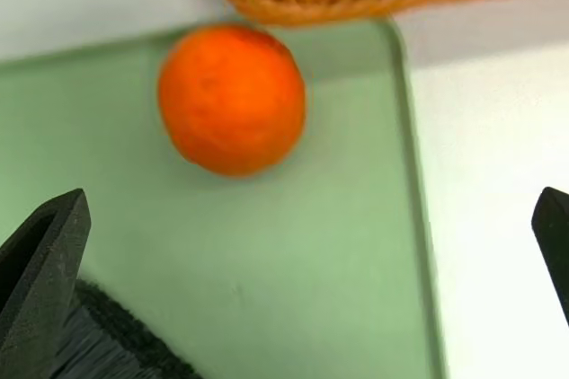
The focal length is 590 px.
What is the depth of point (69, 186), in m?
0.356
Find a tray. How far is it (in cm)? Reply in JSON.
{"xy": [268, 268], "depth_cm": 33.9}
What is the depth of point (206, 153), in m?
0.283
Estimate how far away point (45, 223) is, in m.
0.102
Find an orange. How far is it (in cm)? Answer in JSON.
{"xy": [232, 91], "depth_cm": 26.5}
